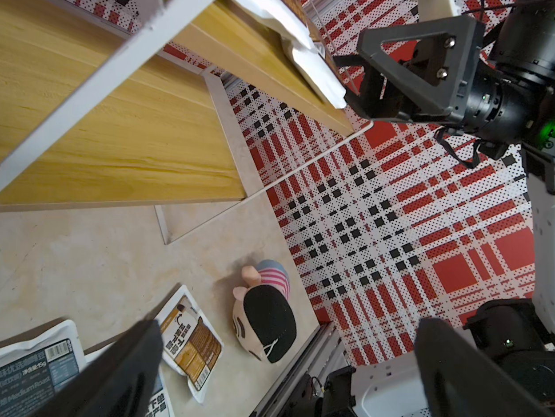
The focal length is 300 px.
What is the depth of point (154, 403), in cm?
34.8
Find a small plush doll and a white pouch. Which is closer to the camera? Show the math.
Small plush doll: pixel (264, 320), depth ≈ 47.4 cm
White pouch: pixel (0, 385), depth ≈ 25.4 cm
Comparison: 25.4 < 47.4
Closer: white pouch
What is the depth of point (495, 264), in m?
0.657
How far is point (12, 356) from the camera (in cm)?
27.2
